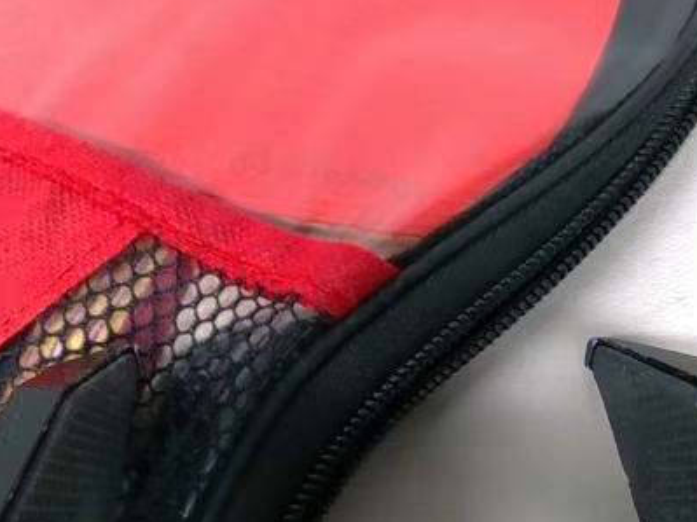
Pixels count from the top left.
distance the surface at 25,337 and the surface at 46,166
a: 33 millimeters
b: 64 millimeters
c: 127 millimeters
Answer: a
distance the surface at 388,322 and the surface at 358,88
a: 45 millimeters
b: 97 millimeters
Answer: a
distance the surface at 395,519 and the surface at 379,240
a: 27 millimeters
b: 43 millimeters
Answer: b
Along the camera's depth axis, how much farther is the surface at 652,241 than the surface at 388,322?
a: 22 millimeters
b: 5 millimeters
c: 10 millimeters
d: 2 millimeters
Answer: a
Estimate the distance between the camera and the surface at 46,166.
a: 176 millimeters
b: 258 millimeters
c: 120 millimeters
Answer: c
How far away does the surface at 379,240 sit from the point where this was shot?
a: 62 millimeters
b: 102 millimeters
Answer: b
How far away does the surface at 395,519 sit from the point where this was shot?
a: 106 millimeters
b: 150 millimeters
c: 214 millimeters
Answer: a
